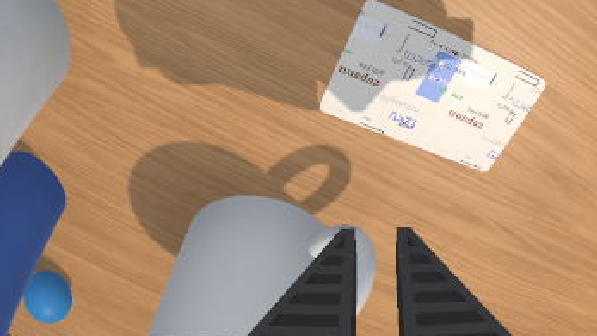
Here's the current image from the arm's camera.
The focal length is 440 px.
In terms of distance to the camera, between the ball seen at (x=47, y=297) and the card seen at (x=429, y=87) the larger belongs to the ball.
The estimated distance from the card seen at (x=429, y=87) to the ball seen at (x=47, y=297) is 29 cm.
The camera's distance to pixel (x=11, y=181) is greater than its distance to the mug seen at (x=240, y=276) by 3 cm.
